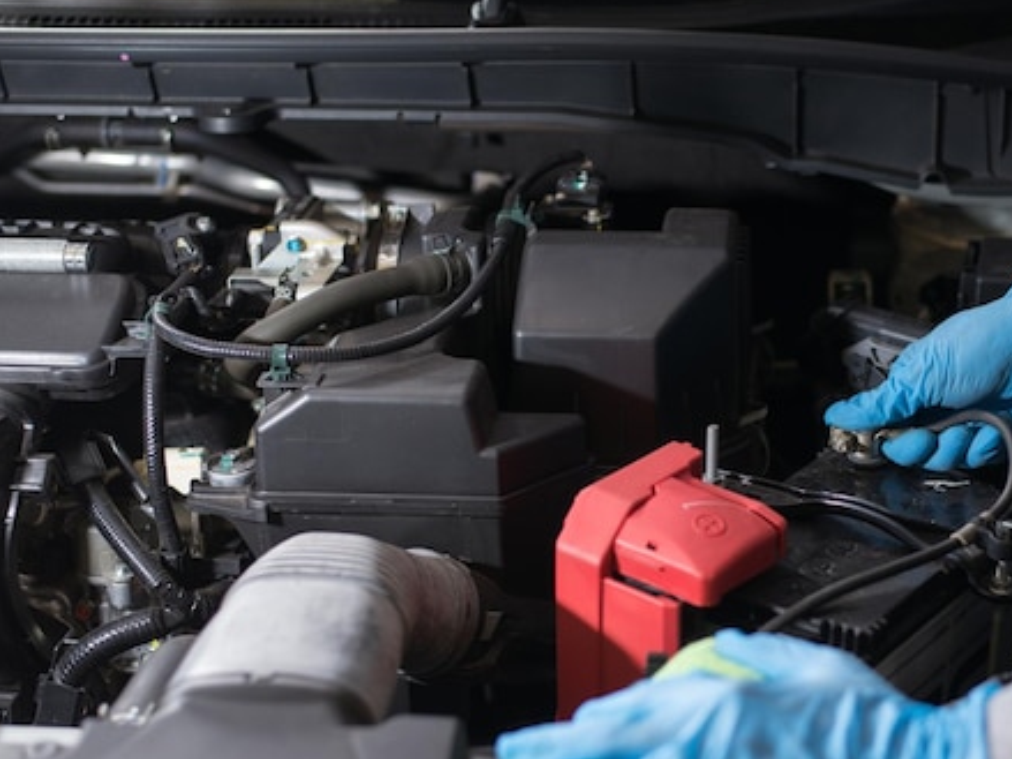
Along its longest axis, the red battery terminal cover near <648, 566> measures 13 cm.
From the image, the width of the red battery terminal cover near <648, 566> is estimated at 8 cm.
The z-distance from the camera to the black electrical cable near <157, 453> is 121 cm.
